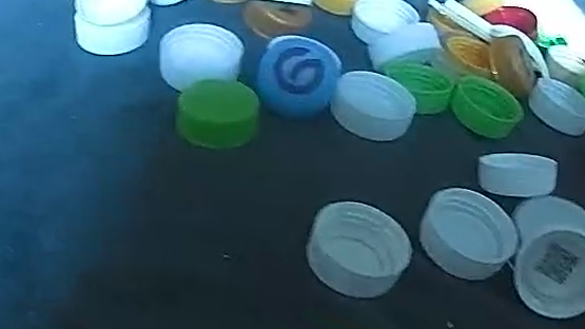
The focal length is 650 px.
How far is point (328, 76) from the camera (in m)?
0.240
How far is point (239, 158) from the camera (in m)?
0.220
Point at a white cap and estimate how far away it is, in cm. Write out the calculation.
Position in the image: (359, 249)
Edge pixels: (312, 228), (401, 272)
Size in the image = √((401 − 312)² + (272 − 228)²) = 99 px
Actual size ≈ 2.9 cm
Distance = focal length × actual size ÷ size in the image = 650 × 2.9 ÷ 99 = 19.0 cm
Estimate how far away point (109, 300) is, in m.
0.172
